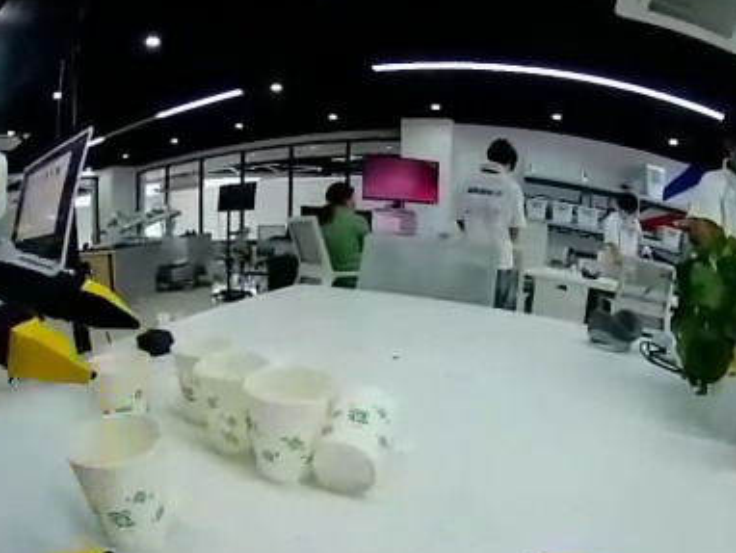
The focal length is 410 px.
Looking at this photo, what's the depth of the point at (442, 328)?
about 89.8 cm
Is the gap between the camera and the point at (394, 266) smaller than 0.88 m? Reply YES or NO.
NO
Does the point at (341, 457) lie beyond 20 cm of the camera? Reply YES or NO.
YES
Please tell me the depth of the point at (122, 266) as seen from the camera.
about 436.3 cm
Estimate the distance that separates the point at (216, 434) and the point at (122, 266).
about 492.7 cm
